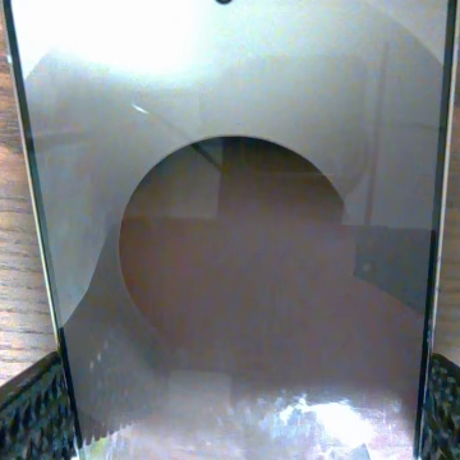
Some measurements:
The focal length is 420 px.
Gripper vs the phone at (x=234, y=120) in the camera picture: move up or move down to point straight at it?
up

